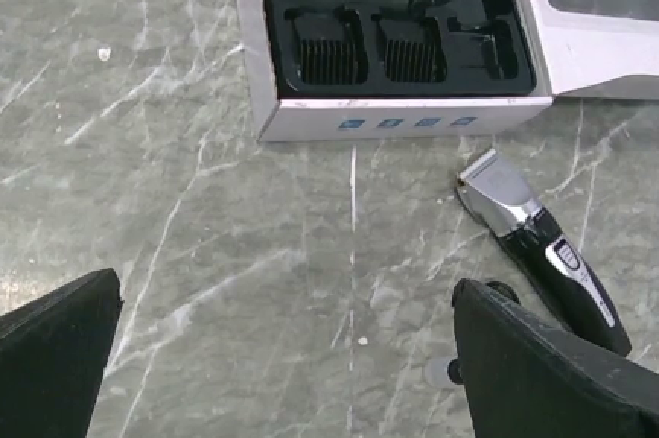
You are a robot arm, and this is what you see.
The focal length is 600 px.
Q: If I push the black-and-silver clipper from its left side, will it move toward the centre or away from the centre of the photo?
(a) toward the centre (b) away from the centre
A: (b) away from the centre
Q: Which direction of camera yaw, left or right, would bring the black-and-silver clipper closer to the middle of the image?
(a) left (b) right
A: (b) right
